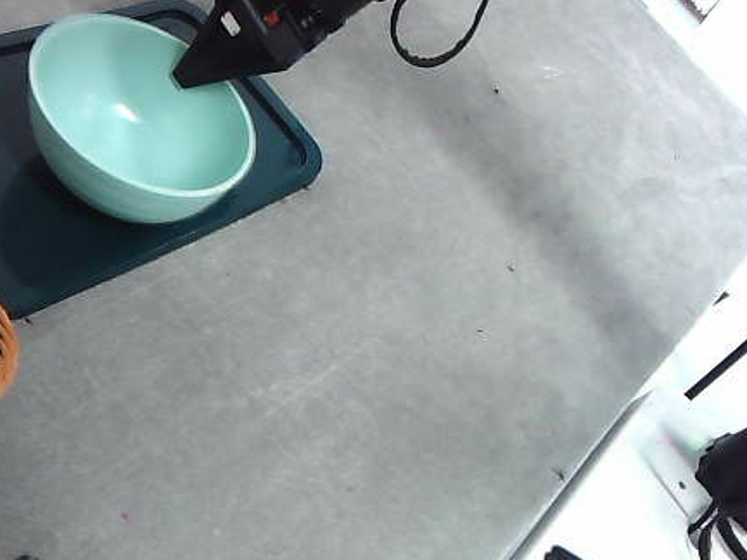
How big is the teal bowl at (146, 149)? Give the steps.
Real size ≈ 12.4 cm
Edge pixels: (40, 35), (218, 199)
Size in the image = √((218 − 40)² + (199 − 35)²) = 242 px
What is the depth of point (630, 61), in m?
0.830
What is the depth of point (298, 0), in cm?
41.8
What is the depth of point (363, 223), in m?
0.534
